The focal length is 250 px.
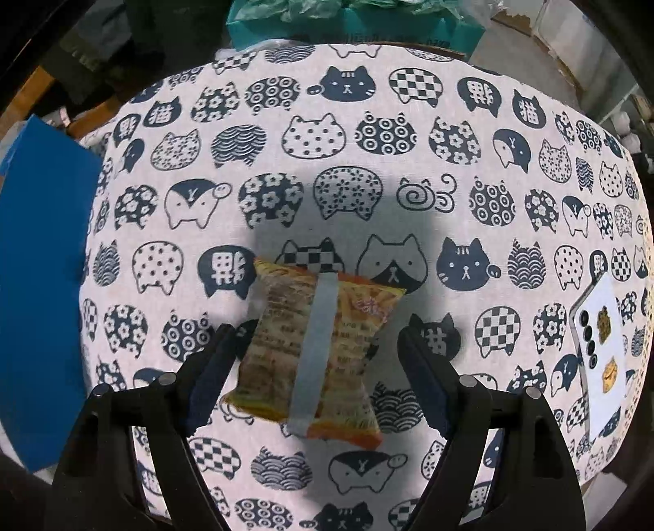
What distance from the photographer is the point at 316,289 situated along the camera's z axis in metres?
0.113

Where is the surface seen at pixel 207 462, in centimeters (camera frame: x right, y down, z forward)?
(-7.5, 13.6, 12.1)

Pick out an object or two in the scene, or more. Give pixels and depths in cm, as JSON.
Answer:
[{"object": "cat-print tablecloth", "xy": [368, 135], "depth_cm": 14.5}, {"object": "small orange crinkled snack packet", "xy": [312, 351], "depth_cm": 10.1}]

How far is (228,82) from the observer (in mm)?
150

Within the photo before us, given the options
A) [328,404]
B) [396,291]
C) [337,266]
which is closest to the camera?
[328,404]

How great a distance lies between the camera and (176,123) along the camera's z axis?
152 mm

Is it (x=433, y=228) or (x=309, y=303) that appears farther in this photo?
(x=433, y=228)

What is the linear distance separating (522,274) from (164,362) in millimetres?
244

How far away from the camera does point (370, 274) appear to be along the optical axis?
139mm

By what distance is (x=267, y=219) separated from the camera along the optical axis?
146 millimetres

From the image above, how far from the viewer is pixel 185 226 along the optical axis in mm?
145

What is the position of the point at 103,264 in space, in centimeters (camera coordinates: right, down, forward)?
(-16.1, 0.0, 14.0)

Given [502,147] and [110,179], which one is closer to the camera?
[502,147]

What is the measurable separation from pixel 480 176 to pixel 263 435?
218 mm

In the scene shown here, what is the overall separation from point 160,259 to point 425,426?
198 mm

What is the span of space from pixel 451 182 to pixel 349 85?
3.80 inches

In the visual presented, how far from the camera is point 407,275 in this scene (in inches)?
5.41

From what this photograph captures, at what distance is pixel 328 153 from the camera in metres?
0.147
